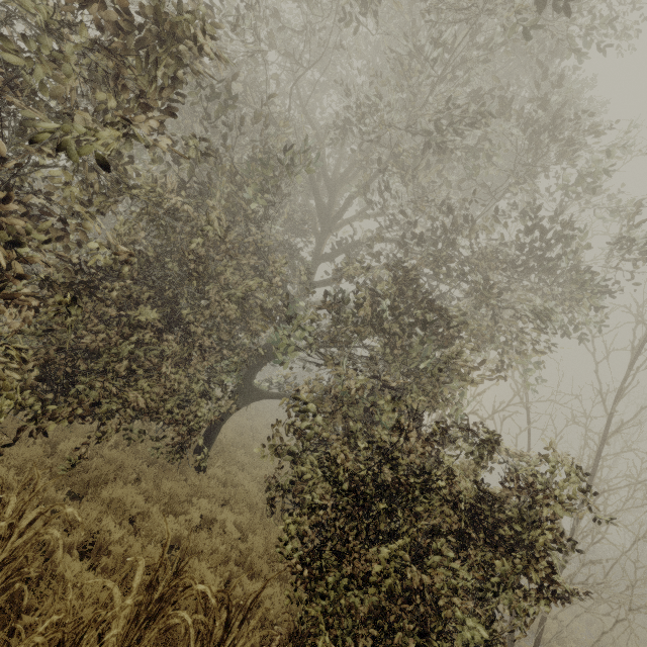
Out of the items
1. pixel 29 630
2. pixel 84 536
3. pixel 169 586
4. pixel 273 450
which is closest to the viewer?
pixel 169 586

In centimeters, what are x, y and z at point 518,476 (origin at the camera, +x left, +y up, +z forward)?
(-233, -183, 387)

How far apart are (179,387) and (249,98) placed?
7.44 meters

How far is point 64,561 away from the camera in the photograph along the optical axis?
165 inches

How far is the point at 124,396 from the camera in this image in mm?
5879

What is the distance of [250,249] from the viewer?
7.15 m

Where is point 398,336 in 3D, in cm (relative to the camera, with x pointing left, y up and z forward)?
(-136, -23, 582)

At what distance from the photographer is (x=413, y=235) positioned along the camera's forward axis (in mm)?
7223

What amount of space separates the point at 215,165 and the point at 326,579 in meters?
6.39

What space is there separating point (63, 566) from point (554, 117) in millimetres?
10976

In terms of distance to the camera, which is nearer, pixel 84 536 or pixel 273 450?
pixel 84 536

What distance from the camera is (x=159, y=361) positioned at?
674 centimetres

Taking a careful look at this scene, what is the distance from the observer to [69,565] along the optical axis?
4.09m

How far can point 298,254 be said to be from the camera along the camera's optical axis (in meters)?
9.99

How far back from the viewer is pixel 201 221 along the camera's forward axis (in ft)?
19.6

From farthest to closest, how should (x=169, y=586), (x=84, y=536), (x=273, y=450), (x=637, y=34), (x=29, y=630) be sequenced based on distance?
(x=637, y=34), (x=273, y=450), (x=84, y=536), (x=29, y=630), (x=169, y=586)

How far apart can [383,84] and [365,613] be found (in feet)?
28.6

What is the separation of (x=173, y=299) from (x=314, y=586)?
5.28 m

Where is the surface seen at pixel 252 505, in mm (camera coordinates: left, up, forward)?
(1850, -4737, 8398)

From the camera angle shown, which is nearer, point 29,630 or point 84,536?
point 29,630

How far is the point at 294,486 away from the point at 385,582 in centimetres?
328

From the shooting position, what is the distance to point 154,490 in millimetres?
6738

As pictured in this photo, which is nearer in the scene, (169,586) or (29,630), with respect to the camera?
(169,586)
